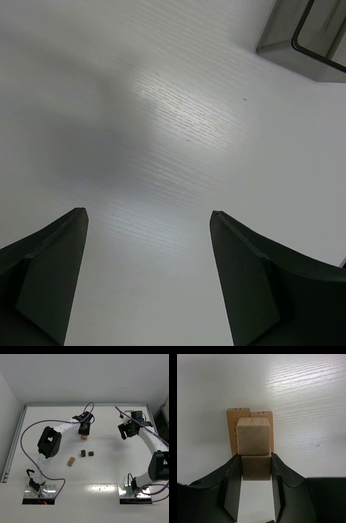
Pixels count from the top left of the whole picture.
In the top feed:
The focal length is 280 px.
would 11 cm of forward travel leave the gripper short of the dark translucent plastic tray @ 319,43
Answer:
Yes
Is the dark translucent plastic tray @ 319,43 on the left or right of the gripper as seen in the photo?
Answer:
Right
